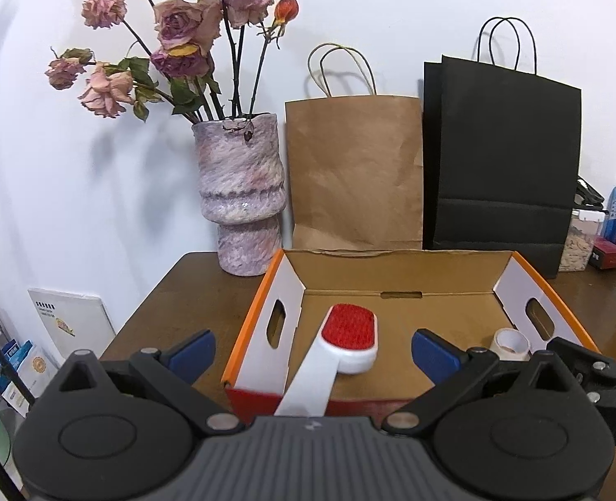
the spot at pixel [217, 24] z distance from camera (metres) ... 0.262
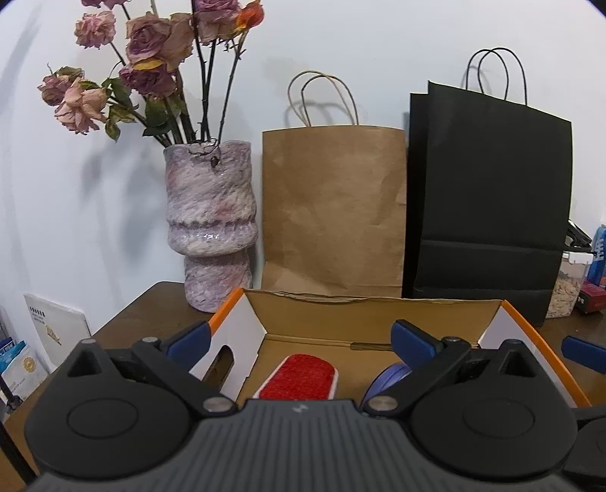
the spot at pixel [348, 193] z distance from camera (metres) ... 0.363
